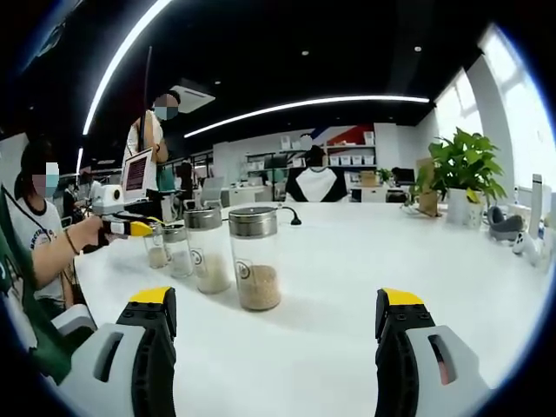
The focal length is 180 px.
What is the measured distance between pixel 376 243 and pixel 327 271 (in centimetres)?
18.7

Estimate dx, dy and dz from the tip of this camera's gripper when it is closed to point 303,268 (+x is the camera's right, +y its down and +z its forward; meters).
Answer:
(0.039, 0.052, 0.186)

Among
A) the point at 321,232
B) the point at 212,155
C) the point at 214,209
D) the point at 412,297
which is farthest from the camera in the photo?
the point at 212,155

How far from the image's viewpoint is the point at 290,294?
0.235 m

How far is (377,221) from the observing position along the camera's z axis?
59.8 cm

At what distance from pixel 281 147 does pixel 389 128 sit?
3350 millimetres

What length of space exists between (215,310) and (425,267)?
354 millimetres

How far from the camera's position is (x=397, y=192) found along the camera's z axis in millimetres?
2636

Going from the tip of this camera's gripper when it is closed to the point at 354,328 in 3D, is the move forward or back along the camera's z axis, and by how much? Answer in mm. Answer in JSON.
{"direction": "forward", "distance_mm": 26}

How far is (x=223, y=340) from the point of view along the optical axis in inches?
5.82

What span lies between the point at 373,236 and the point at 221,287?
397 millimetres

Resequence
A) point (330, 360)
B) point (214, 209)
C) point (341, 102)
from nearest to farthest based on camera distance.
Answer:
point (330, 360)
point (214, 209)
point (341, 102)

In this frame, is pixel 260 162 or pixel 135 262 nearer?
pixel 135 262

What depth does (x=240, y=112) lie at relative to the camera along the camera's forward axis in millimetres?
4073

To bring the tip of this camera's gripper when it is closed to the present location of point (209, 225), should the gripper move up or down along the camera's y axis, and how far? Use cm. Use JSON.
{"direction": "up", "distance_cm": 3.3}

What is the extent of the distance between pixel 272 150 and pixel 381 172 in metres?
3.504

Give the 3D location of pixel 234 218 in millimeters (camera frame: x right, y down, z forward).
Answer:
(-44, 11, 190)

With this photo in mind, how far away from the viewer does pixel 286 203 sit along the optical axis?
1183mm

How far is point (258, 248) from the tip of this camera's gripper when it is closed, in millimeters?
72

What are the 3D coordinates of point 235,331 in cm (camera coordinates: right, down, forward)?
(-4.4, 13.5, 16.4)

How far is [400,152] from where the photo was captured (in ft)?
13.576

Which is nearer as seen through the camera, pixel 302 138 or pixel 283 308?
pixel 283 308

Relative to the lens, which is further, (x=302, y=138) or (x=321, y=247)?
(x=302, y=138)

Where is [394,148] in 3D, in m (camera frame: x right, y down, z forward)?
(3.371, -1.701, 4.180)

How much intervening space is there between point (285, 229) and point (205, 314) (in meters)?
0.409

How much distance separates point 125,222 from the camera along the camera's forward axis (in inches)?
10.31

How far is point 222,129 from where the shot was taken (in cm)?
525.4
